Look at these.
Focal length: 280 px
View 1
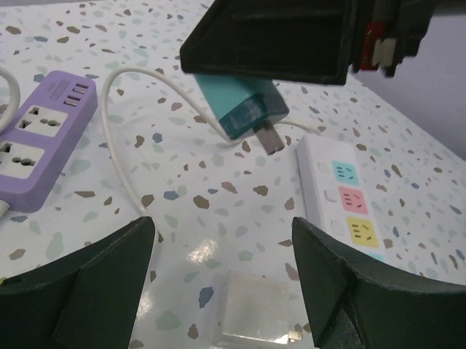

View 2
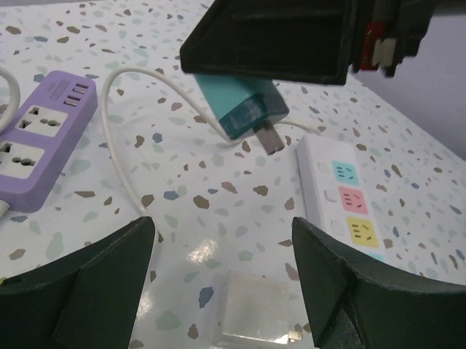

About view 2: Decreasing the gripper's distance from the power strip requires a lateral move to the left.
